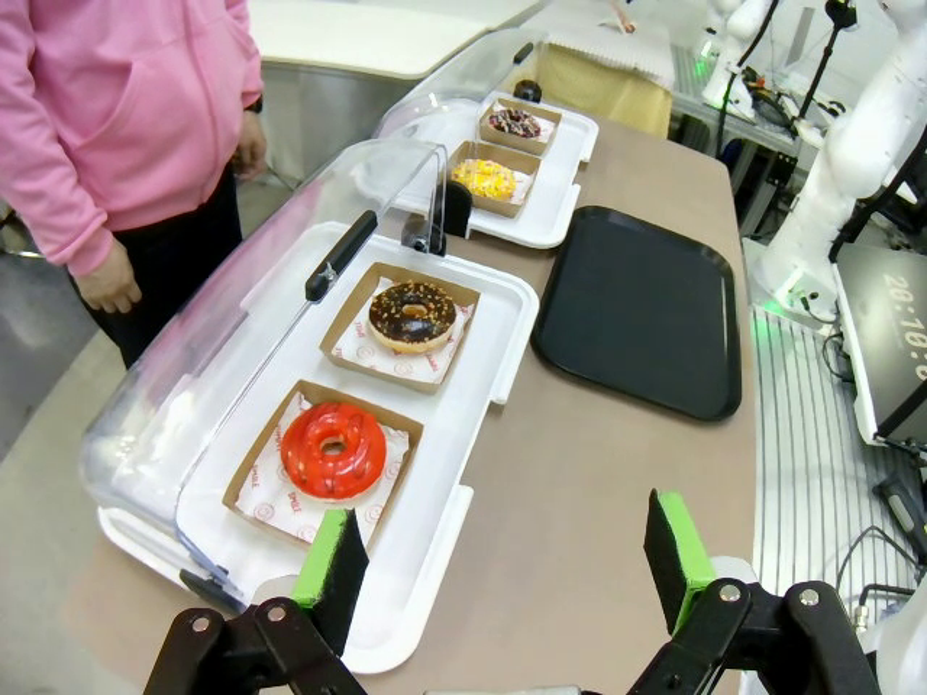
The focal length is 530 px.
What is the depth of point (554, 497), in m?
0.474
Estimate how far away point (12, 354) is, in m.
1.444
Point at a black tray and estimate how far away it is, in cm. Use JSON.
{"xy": [639, 310], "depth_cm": 65.3}
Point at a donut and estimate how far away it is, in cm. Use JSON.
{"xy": [333, 448], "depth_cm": 44.8}
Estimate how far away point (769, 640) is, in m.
0.083
